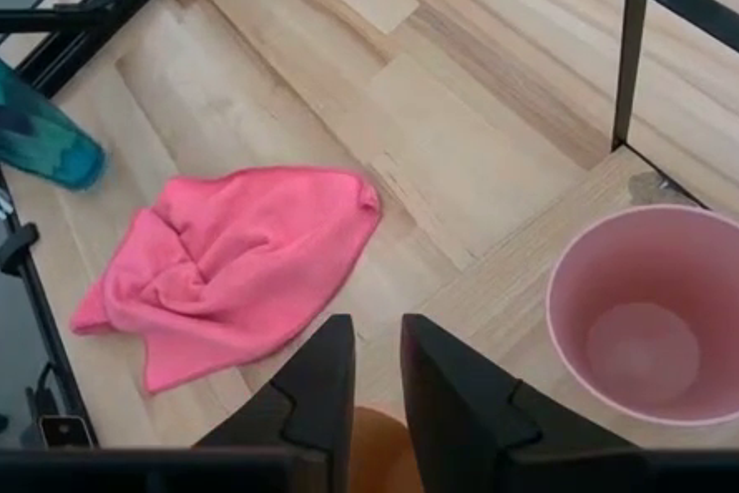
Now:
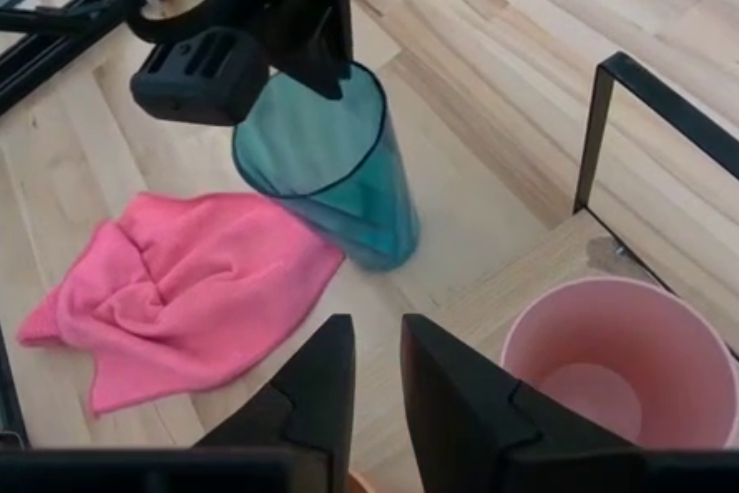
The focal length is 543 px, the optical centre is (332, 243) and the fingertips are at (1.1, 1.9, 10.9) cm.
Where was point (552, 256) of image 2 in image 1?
[592, 197]
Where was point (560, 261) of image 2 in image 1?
[601, 202]
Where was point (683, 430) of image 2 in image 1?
out of view
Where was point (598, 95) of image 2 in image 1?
[630, 17]
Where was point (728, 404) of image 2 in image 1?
out of view
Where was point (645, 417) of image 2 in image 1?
[703, 354]
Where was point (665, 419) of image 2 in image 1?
[726, 352]
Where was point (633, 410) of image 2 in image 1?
[690, 346]
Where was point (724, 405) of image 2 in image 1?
out of view
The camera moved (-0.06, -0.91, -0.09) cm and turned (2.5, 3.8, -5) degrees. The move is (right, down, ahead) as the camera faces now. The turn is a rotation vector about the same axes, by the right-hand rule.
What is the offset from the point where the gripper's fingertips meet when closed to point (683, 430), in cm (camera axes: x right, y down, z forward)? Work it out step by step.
Same point in image 1: out of view, so can't triangulate
Depth by eye ≈ 23.1 cm
Right of the camera ≈ 15.1 cm
Down from the camera ≈ 8.0 cm
From the fingertips = (right, down, depth) − fingertips = (15.1, 8.0, 23.1) − (1.1, 1.9, 10.9) = (14.0, 6.1, 12.2) cm
Between the fingers? no
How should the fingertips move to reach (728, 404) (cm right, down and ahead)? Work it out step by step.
Same point in image 1: out of view, so can't triangulate
Depth by eye ≈ 19.4 cm
Right of the camera ≈ 14.3 cm
Down from the camera ≈ 5.8 cm
From the fingertips = (right, down, depth) − fingertips = (14.3, 5.8, 19.4) − (1.1, 1.9, 10.9) = (13.2, 3.9, 8.5) cm
Between the fingers? no
